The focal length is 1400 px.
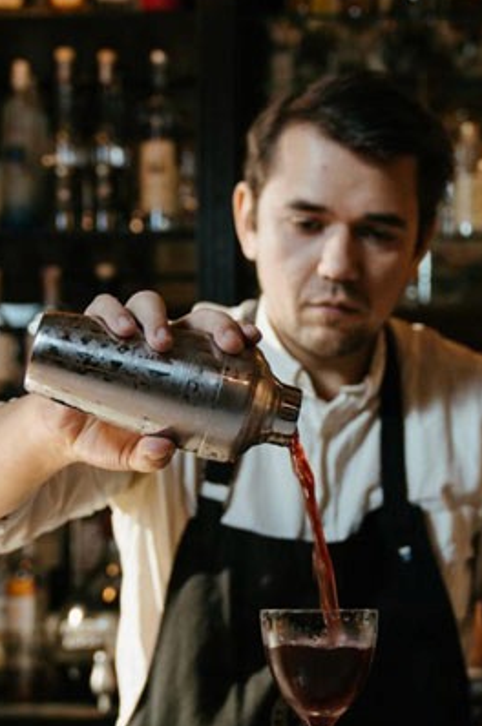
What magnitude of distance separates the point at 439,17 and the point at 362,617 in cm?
189

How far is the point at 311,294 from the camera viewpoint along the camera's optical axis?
1.58 metres

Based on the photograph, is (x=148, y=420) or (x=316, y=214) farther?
(x=316, y=214)

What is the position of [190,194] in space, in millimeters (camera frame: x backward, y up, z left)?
(-2739, 330, 98)

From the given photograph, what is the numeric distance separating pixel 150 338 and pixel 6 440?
338 mm

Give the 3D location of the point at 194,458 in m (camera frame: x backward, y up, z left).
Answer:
(-1.64, -0.11, 0.05)

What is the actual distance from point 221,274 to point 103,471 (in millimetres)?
1003

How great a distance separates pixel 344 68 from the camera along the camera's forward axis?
2.73 metres

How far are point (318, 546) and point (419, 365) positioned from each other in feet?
1.94

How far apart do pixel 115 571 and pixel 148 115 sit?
0.90 m

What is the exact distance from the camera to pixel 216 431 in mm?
1079

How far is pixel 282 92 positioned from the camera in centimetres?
270

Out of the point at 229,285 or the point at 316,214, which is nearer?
the point at 316,214

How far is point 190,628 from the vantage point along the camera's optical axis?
61.6 inches

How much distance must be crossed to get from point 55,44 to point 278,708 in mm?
1700

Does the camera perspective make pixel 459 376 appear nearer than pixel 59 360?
No

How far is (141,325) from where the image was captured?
110 cm

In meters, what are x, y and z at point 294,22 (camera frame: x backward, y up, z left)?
(-2.69, 0.66, -0.10)

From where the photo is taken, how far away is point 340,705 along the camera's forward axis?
1.05 metres

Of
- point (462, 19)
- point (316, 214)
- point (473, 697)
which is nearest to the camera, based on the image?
point (316, 214)

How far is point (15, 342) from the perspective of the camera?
276 cm

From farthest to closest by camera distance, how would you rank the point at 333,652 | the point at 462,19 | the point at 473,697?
the point at 462,19 > the point at 473,697 > the point at 333,652

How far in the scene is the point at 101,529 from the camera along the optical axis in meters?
2.74
